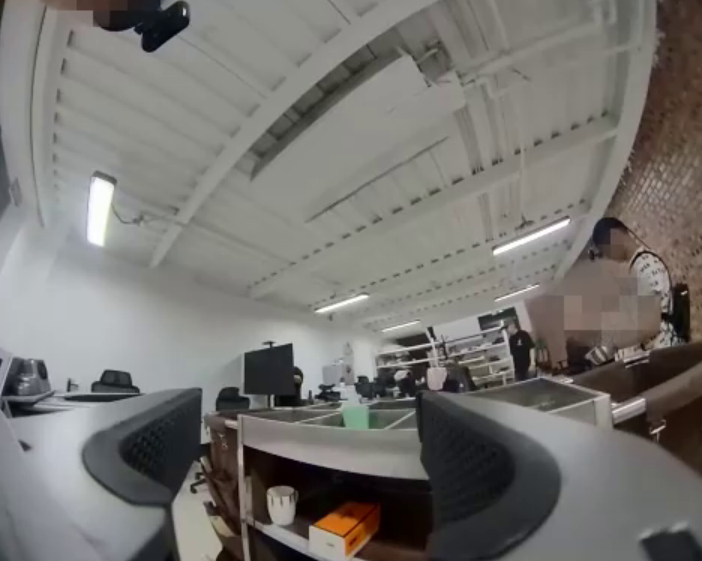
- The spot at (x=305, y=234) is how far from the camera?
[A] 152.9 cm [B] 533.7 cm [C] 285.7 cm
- C
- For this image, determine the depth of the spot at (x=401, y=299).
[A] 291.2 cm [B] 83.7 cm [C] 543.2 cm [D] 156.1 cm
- C
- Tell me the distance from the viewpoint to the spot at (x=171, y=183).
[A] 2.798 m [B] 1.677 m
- B
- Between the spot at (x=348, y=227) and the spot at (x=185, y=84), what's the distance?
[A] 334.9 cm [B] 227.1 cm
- B
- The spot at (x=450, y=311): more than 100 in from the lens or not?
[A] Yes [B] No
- A
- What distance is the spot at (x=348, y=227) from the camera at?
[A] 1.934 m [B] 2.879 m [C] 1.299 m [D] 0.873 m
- B
